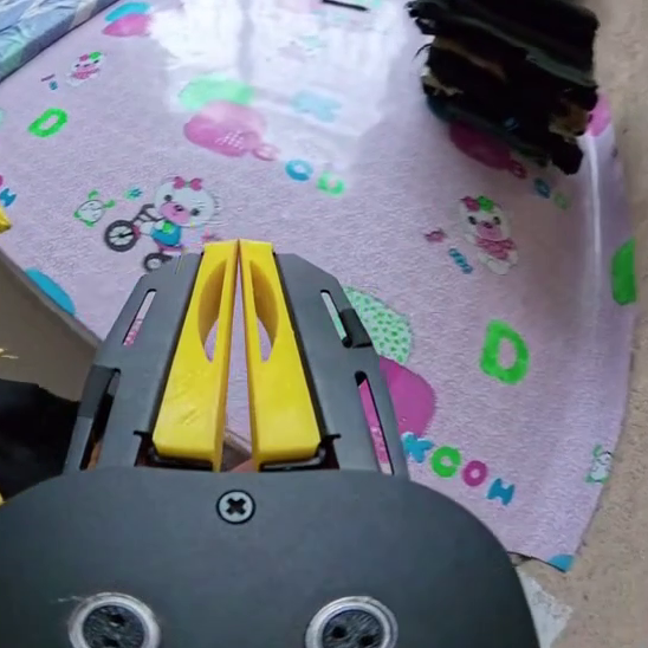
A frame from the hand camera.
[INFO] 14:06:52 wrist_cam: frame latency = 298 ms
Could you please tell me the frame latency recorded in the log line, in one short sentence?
The recorded frame latency is 298 ms.
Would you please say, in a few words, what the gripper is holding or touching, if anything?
Nothing is being held.
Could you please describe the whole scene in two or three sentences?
A pale pink mat printed with cartoon animals, colourful letters and bright shapes covers most of the view, with a beige surface visible along the right side. A dark, layered bundle lies on the mat at the upper right, and some blue patterned fabric shows in the top left corner. A dark grey gripper with yellow fingers reaches in from the bottom.
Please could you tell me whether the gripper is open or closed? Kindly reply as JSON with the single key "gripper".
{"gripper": "closed"}
need distance the pink play mat at [322, 59] to the point at [4, 30]
[m] Digits only.
1.001
